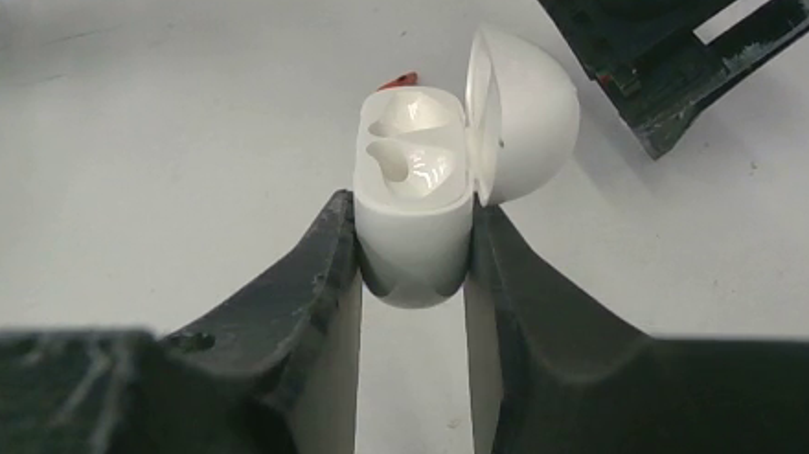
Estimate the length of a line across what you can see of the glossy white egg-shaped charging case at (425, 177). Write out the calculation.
Actual size ≈ 4.7 cm
Endpoints: (364, 251), (536, 47)
Size in the image = √((536 − 364)² + (251 − 47)²) = 267 px
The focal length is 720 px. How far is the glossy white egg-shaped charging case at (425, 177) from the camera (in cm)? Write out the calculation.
Distance = focal length × actual size ÷ size in the image = 720 × 4.7 ÷ 267 = 12.7 cm
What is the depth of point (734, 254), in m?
0.361
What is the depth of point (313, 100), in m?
0.444
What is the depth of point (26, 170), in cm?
40.1
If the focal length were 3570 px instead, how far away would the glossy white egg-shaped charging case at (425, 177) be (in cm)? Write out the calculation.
Distance = focal length × actual size ÷ size in the image = 3570 × 4.7 ÷ 267 = 62.8 cm
